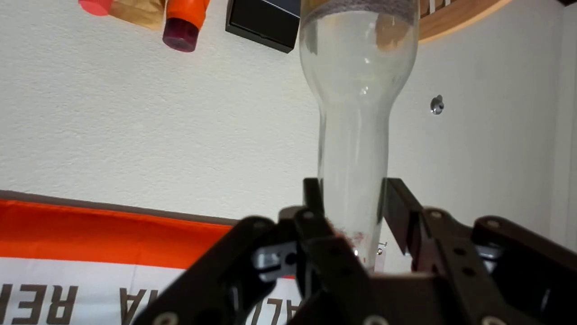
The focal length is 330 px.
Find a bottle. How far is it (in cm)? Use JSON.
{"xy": [181, 14], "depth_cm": 69.9}
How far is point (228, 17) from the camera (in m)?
0.91
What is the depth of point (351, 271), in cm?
8.9
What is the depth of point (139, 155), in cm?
81.8
